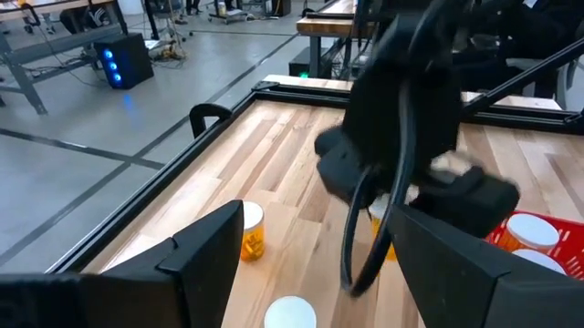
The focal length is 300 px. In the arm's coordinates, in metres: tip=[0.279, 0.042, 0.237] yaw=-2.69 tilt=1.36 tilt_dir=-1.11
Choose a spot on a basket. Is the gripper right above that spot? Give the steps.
Basket: pixel (567, 253)
Going straight down, the gripper lands: below the image
Gap right in the image: about 0.308 m
Gap up in the image: about 0.160 m
Image right, in the arm's axes = (cos(yaw), sin(yaw)) = (cos(-2.69), sin(-2.69)) = (-0.900, -0.436)
Image up, in the arm's axes = (-sin(yaw), cos(yaw)) = (0.436, -0.900)
Move = gap right * image right + gap up * image up = 0.308 * (-0.900, -0.436) + 0.160 * (0.436, -0.900) = (-0.207, -0.278) m
Goal = tip + move = (0.279, 0.042) + (-0.207, -0.278) = (0.072, -0.236) m
Length of the move = sqrt((-0.207)^2 + (-0.278)^2) = 0.347 m
Lined up (within 0.02 m)? 0.347 >= 0.02, so no
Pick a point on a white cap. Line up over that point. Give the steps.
White cap: pixel (290, 313)
Going straight down, the gripper lands: below the image
Gap right in the image: about -0.019 m
Gap up in the image: about 0.066 m
Image right, in the arm's axes = (cos(yaw), sin(yaw)) = (cos(-2.69), sin(-2.69)) = (-0.900, -0.436)
Image up, in the arm's axes = (-sin(yaw), cos(yaw)) = (0.436, -0.900)
Move = gap right * image right + gap up * image up = -0.019 * (-0.900, -0.436) + 0.066 * (0.436, -0.900) = (0.046, -0.051) m
Goal = tip + move = (0.279, 0.042) + (0.046, -0.051) = (0.325, -0.009) m
Length of the move = sqrt(0.046^2 + (-0.051)^2) = 0.069 m
Lined up already (within 0.02 m)? 0.069 >= 0.02, so no
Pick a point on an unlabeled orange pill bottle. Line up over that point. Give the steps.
Unlabeled orange pill bottle: pixel (252, 241)
Going straight down, the gripper lands: below the image
Gap right in the image: about -0.069 m
Gap up in the image: about 0.174 m
Image right, in the arm's axes = (cos(yaw), sin(yaw)) = (cos(-2.69), sin(-2.69)) = (-0.900, -0.436)
Image up, in the arm's axes = (-sin(yaw), cos(yaw)) = (0.436, -0.900)
Move = gap right * image right + gap up * image up = -0.069 * (-0.900, -0.436) + 0.174 * (0.436, -0.900) = (0.138, -0.127) m
Goal = tip + move = (0.279, 0.042) + (0.138, -0.127) = (0.417, -0.085) m
Length of the move = sqrt(0.138^2 + (-0.127)^2) = 0.188 m
Lined up already (within 0.02 m)? 0.188 >= 0.02, so no
